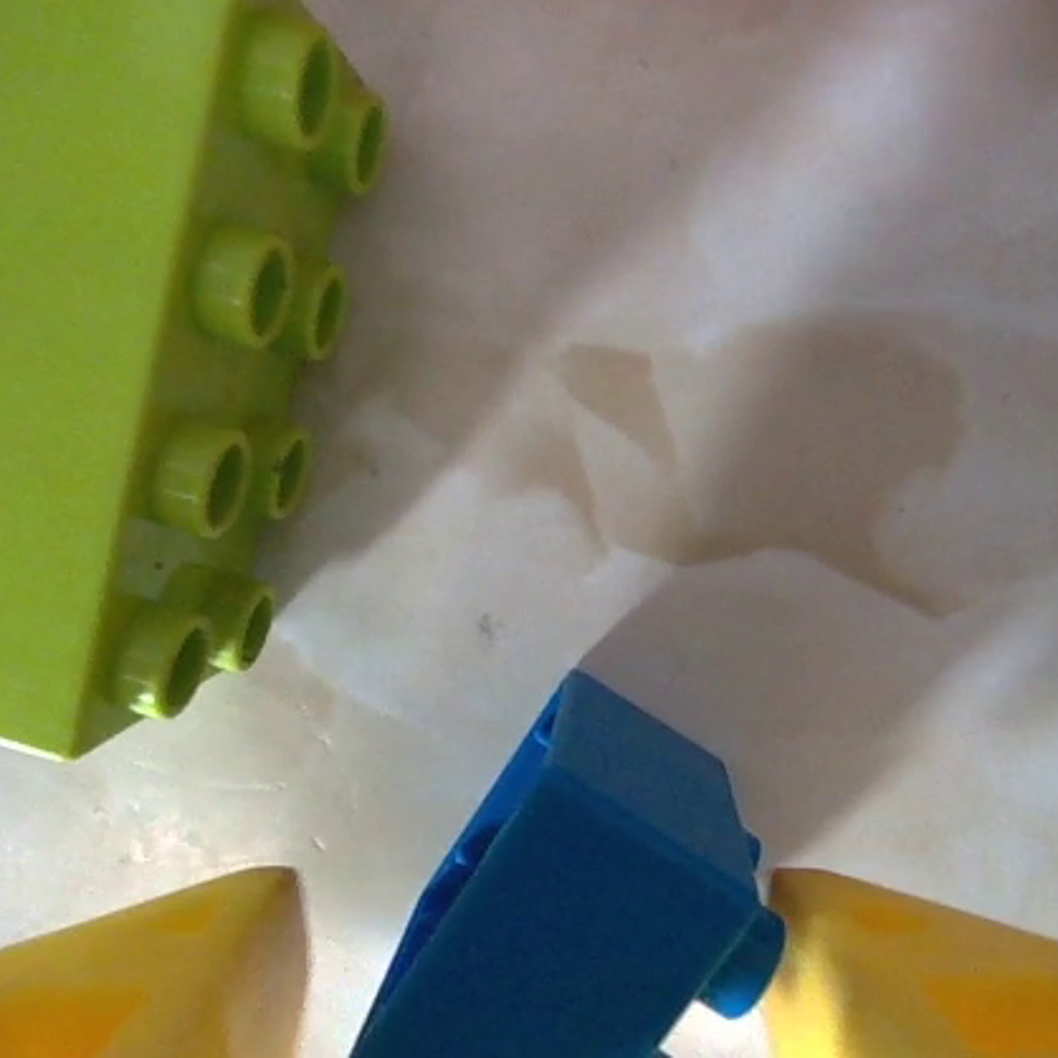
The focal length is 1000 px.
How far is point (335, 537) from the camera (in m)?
0.106
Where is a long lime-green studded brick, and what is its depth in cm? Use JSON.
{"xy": [74, 330], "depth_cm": 7.3}
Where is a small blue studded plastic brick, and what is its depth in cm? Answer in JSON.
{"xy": [568, 935], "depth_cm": 7.6}
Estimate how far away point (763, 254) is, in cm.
9.8
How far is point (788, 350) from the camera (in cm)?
9.9
